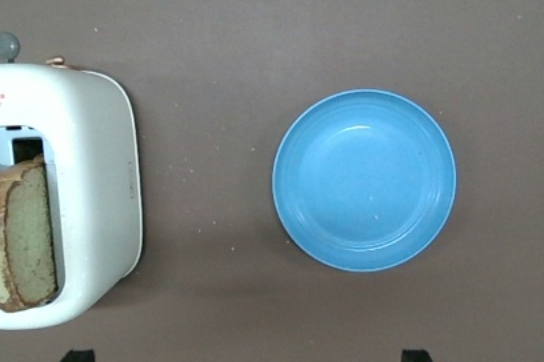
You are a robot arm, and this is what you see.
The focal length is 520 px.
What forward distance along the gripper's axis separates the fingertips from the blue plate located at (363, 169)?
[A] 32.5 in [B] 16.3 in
B
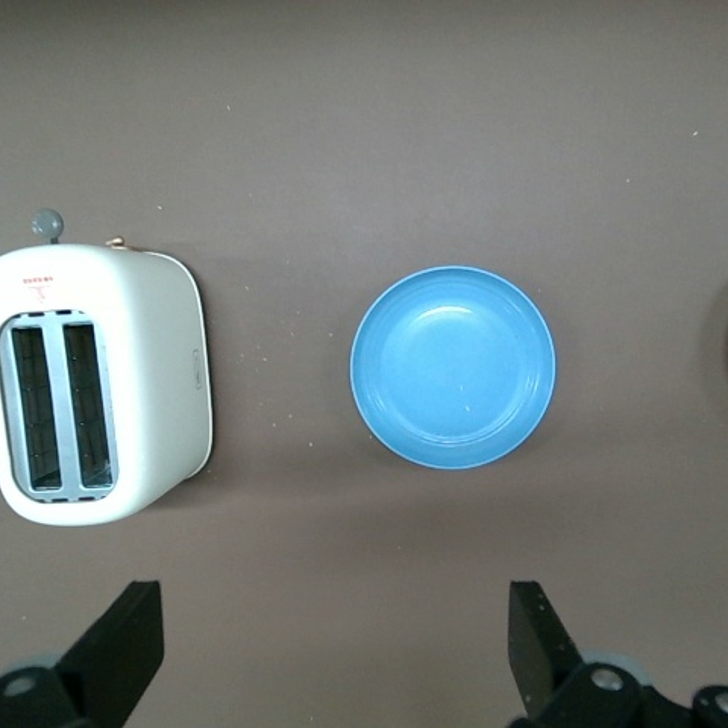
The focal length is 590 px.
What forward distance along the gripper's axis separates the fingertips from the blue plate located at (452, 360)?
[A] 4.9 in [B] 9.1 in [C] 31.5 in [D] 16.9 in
D
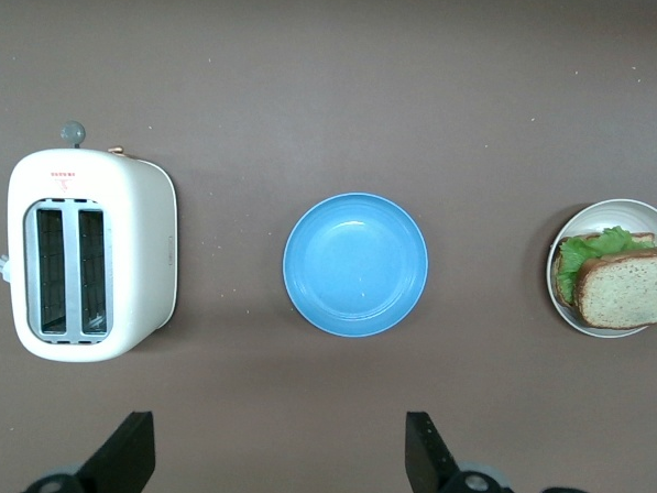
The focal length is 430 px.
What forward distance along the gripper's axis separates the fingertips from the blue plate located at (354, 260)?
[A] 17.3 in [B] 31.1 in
A
